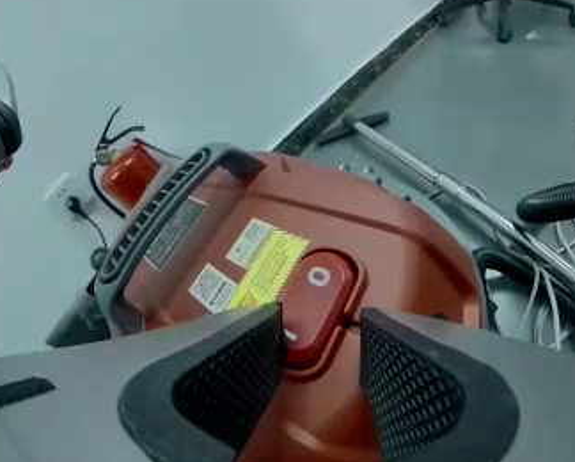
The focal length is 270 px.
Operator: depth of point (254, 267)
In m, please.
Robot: 0.152 meters, roughly.
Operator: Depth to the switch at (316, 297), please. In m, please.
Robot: It's 0.122 meters away.
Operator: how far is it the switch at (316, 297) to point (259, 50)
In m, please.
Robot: Around 0.771 meters.
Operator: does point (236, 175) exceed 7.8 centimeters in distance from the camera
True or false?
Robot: True.
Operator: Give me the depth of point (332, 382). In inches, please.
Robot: I'd estimate 4.4 inches.
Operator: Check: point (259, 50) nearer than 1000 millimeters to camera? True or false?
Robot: True.
